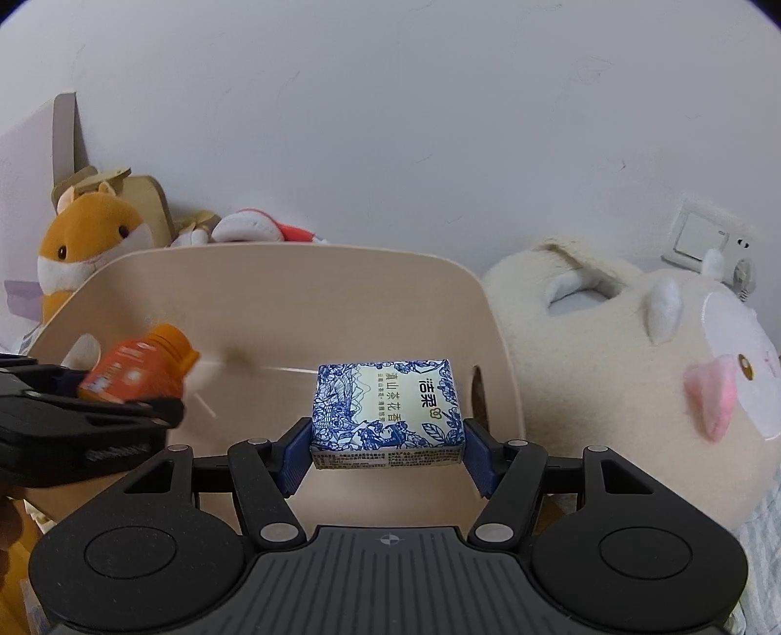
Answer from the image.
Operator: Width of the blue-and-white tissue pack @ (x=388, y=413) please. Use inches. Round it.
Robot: 2
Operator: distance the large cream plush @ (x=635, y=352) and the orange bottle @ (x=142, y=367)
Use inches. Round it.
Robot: 11
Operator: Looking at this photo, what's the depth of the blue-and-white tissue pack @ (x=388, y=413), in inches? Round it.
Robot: 5
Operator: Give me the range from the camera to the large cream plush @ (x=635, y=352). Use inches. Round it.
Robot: 7
